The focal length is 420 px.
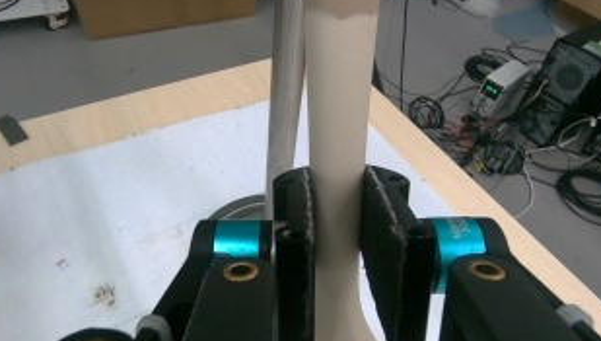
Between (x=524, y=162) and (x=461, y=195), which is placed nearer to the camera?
(x=461, y=195)

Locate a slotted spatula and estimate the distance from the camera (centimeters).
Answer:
(335, 102), 9.3 centimeters

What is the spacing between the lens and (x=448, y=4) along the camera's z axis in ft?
7.436

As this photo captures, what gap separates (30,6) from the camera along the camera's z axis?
162.5 centimetres

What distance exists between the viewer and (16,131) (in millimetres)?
470

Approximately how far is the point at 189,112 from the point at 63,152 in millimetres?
148

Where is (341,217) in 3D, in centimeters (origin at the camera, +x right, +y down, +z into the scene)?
(1.0, 1.1, 10.3)

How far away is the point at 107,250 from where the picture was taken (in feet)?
1.205

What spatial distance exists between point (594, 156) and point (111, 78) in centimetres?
173.0

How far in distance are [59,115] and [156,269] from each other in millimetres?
259

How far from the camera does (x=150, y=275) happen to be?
13.96 inches

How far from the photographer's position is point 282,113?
0.249 metres

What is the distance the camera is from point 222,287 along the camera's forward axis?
0.207ft

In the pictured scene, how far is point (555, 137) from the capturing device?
1.507 metres

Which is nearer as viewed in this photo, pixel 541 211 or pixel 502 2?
pixel 541 211

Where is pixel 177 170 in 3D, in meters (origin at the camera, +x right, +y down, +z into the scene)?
(-0.128, 0.000, 0.440)

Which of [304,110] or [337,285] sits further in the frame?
[304,110]

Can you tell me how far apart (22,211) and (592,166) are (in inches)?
66.13
